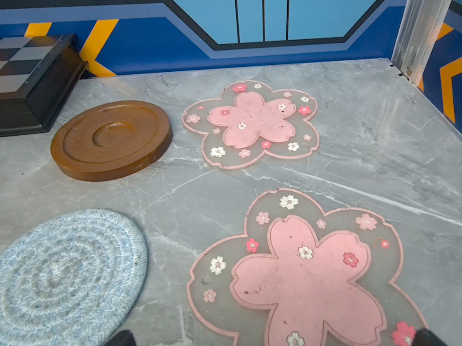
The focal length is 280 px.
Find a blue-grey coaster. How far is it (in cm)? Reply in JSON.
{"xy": [56, 293], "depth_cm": 18.3}
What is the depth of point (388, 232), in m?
0.217
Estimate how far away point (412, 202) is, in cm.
23.6
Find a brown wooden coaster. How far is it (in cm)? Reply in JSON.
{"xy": [114, 139], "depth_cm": 27.9}
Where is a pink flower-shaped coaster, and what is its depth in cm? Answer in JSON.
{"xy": [292, 286], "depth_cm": 18.7}
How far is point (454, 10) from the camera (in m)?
0.372
